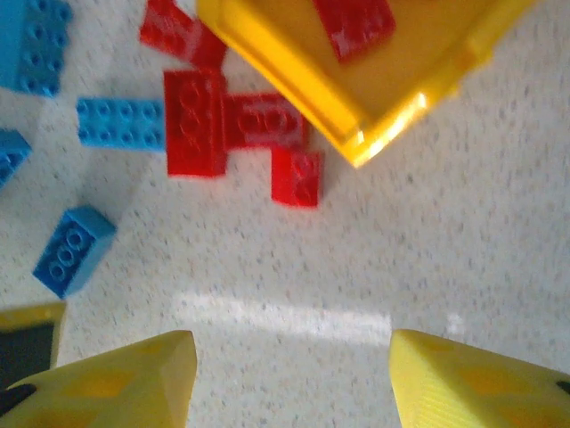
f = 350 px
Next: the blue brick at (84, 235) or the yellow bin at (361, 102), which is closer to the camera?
The yellow bin is the nearer one.
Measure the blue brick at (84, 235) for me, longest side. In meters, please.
Best guess, 0.068 m.
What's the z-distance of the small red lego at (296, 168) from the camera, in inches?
The depth is 7.5 in.
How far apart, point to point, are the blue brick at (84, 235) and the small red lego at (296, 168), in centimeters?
I get 16.1 cm.
